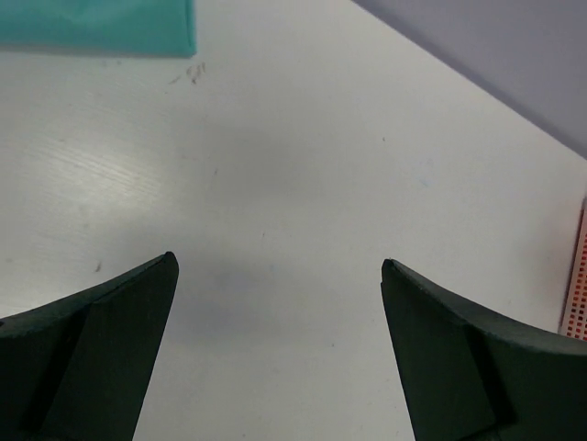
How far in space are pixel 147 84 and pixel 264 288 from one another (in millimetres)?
247

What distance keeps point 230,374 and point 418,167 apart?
362 mm

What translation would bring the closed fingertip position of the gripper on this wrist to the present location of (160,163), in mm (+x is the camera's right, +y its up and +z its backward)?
(-127, 77, -213)

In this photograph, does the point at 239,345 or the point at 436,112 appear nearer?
the point at 239,345

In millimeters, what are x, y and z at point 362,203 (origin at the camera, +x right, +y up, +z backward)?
(91, 25, -463)

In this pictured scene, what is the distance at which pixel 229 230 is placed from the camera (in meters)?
0.392

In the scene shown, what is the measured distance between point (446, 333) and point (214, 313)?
0.328 meters

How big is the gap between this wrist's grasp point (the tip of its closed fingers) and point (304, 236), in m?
0.281

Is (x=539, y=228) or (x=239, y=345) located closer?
(x=239, y=345)

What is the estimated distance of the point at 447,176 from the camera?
52.3 cm

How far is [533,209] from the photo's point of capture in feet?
1.995

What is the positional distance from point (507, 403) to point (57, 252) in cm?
36.6

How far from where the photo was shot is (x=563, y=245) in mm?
645

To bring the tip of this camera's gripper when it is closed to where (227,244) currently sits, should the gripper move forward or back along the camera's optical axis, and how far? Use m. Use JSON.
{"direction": "forward", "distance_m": 0.241}

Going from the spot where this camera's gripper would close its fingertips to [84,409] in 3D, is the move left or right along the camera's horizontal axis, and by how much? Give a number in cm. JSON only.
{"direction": "left", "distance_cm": 4.4}

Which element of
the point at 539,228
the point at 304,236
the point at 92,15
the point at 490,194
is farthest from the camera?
the point at 539,228

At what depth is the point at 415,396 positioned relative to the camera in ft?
0.357

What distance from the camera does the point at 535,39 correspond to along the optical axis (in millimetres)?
427

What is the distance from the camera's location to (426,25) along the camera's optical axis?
1.494 ft

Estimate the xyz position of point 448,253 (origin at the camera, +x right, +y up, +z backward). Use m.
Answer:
(0.229, -0.044, -0.525)

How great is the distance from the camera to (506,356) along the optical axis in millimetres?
63

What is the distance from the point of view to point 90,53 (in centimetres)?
33.6

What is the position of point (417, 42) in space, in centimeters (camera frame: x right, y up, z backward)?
(17.4, 24.9, -49.2)

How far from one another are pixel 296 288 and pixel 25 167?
0.968 ft

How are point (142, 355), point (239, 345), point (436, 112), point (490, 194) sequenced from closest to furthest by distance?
point (142, 355)
point (239, 345)
point (436, 112)
point (490, 194)

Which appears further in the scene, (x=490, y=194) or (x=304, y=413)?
(x=490, y=194)
